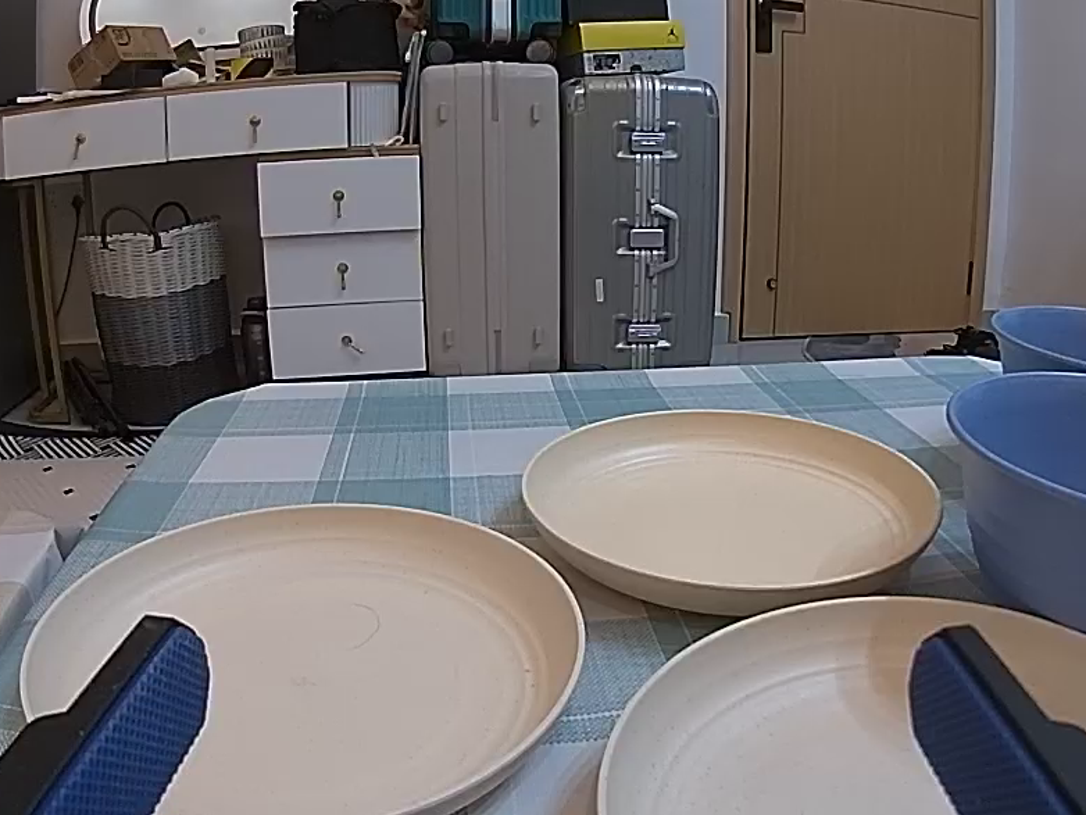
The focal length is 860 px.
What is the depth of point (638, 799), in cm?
25.6
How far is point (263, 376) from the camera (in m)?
2.326
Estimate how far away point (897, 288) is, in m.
3.085
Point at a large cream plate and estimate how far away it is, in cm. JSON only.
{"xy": [736, 514], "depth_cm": 48.3}
